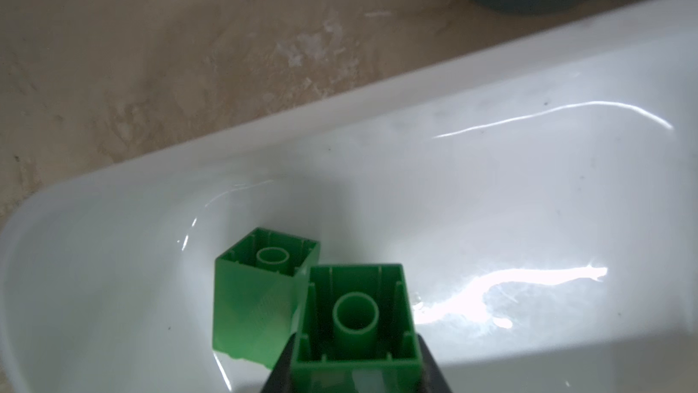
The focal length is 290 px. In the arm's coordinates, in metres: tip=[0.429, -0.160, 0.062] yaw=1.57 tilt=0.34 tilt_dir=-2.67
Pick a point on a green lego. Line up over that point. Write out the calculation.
Green lego: pixel (260, 271)
Going straight down, the gripper lands at: (359, 353)
Gap right in the picture ~ -0.038 m
Gap up in the picture ~ 0.019 m
Picture right, in the arm's axes = (cos(yaw), sin(yaw)) = (cos(1.57), sin(1.57)) = (0.001, 1.000)
Picture up, in the arm's axes = (-sin(yaw), cos(yaw)) = (-1.000, 0.001)
Move = gap right * picture right + gap up * picture up = -0.038 * (0.001, 1.000) + 0.019 * (-1.000, 0.001) = (-0.019, -0.038) m
Goal = tip + move = (0.429, -0.160) + (-0.019, -0.038) = (0.410, -0.198) m
Length of the move = sqrt((-0.019)**2 + (-0.038)**2) = 0.042 m
Lined up to begin with (within 0.02 m)? 0.042 >= 0.02, so no
